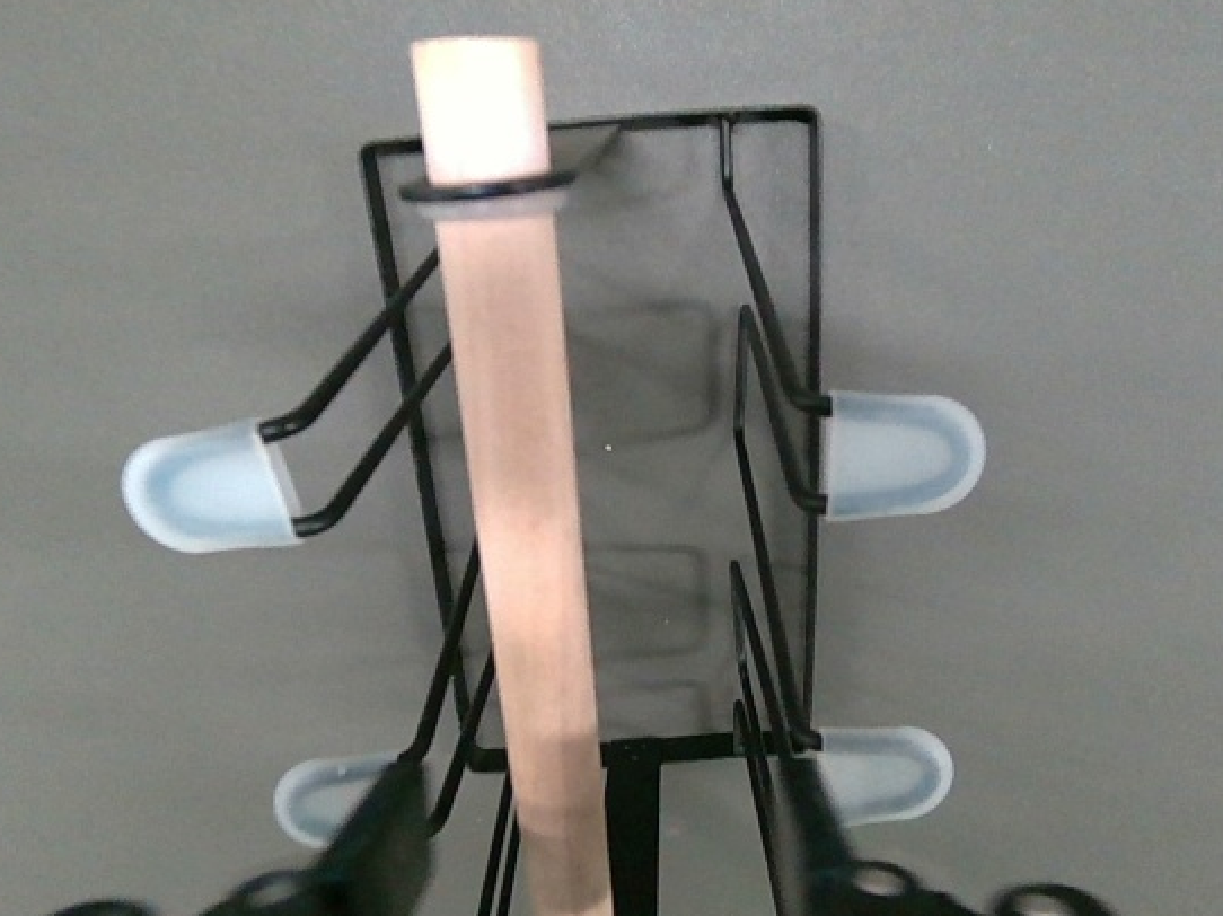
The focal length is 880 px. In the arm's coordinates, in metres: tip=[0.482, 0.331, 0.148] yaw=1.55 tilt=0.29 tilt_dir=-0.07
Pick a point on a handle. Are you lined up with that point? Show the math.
Handle: pixel (515, 522)
Going straight down, the gripper lands at: (604, 838)
Gap right in the image: about -0.007 m
Gap up in the image: about 0.076 m
Image right, in the arm's axes = (cos(yaw), sin(yaw)) = (cos(1.55), sin(1.55)) = (0.021, 1.000)
Image up, in the arm's axes = (-sin(yaw), cos(yaw)) = (-1.000, 0.021)
Move = gap right * image right + gap up * image up = -0.007 * (0.021, 1.000) + 0.076 * (-1.000, 0.021) = (-0.076, -0.005) m
New position = tip + move = (0.482, 0.331) + (-0.076, -0.005) = (0.406, 0.326) m
Distance to move = sqrt((-0.076)^2 + (-0.005)^2) = 0.076 m
Lined up (within 0.02 m)? 0.076 >= 0.02, so no
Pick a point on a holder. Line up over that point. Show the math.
Holder: pixel (779, 364)
Going straight down, the gripper lands at: (604, 838)
Gap right in the image: about 0.048 m
Gap up in the image: about 0.057 m
Image right, in the arm's axes = (cos(yaw), sin(yaw)) = (cos(1.55), sin(1.55)) = (0.021, 1.000)
Image up, in the arm's axes = (-sin(yaw), cos(yaw)) = (-1.000, 0.021)
Move = gap right * image right + gap up * image up = 0.048 * (0.021, 1.000) + 0.057 * (-1.000, 0.021) = (-0.056, 0.049) m
New position = tip + move = (0.482, 0.331) + (-0.056, 0.049) = (0.426, 0.380) m
Distance to move = sqrt((-0.056)^2 + 0.049^2) = 0.074 m
Already lined up (within 0.02 m)? 0.074 >= 0.02, so no
